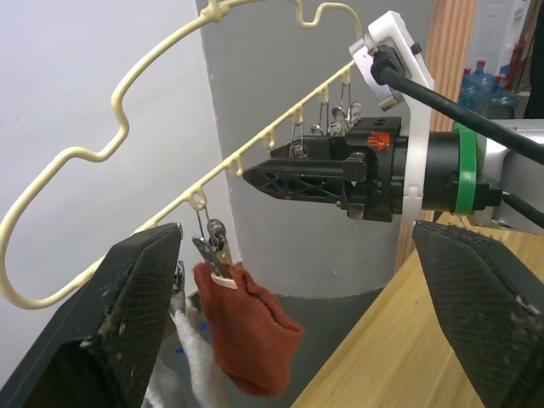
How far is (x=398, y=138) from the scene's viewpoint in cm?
18.7

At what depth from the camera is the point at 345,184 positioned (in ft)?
0.600

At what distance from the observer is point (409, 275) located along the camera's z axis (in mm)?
432

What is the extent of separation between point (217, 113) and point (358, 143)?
84.9cm

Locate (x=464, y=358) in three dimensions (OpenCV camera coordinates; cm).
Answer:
(4.7, 3.7, 7.8)

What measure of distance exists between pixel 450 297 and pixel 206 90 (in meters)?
0.966

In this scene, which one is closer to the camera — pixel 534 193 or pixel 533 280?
pixel 533 280

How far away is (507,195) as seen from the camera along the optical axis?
166 mm

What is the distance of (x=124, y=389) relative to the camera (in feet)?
0.211

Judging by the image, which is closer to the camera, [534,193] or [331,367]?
[534,193]

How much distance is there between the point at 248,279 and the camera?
7.40 inches

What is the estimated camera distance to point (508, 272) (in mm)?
66

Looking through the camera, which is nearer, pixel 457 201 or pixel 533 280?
pixel 533 280

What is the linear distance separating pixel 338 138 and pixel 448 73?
0.296 meters

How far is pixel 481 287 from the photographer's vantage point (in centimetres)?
7.0

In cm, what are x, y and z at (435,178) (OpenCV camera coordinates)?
(8.9, -1.2, 17.6)

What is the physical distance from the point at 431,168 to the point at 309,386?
25.4 centimetres

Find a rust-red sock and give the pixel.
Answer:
(247, 336)
